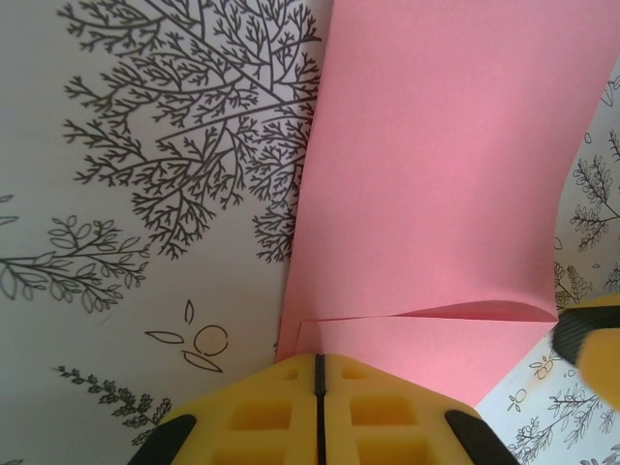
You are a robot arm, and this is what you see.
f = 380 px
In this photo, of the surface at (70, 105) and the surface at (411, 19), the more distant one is the surface at (411, 19).
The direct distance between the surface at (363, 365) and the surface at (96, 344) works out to 2 inches.
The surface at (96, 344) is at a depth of 3 inches.
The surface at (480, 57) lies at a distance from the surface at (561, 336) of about 4 inches.
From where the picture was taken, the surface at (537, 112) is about 4 inches away.
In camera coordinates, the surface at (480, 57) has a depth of 4 inches.
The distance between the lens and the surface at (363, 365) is 3 inches.
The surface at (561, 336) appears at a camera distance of 5 inches.
